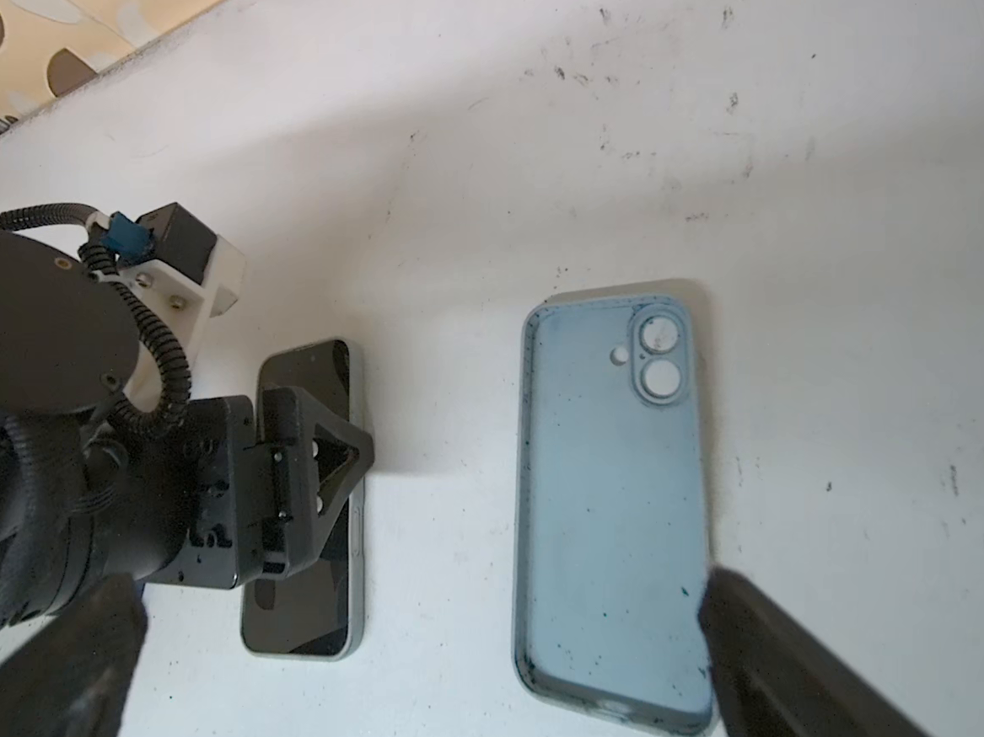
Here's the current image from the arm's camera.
> How much should the claw move across and up or down to aim at the phone seen at x=301, y=611?
left: 5.8 cm; down: 17.7 cm
> What is the depth gap between the gripper fingertips and the phone seen at x=301, y=611, along the approach direction only?
12.5 cm
> What's the hand-relative offset to the grey-blue case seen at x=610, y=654?
right: 7.3 cm; down: 12.1 cm; forward: 7.1 cm
